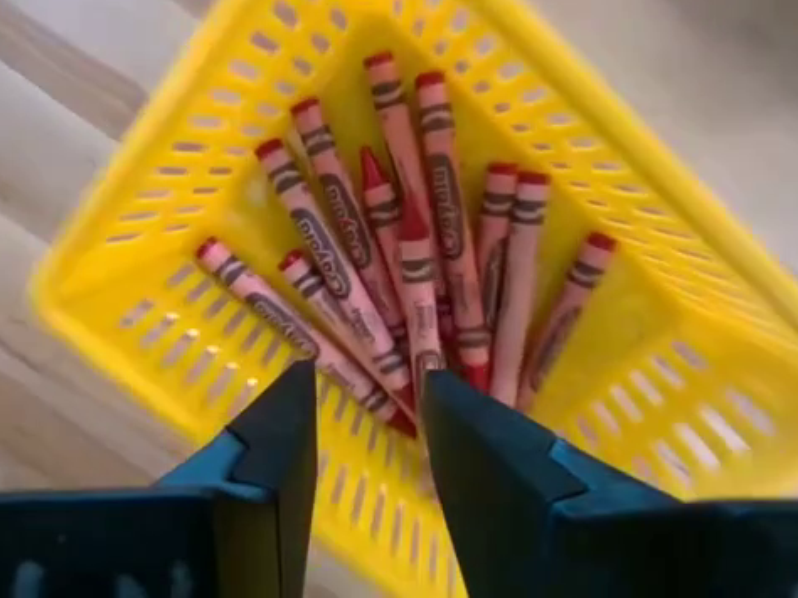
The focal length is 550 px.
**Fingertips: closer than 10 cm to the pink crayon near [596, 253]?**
yep

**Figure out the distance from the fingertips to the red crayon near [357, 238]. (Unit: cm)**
5.7

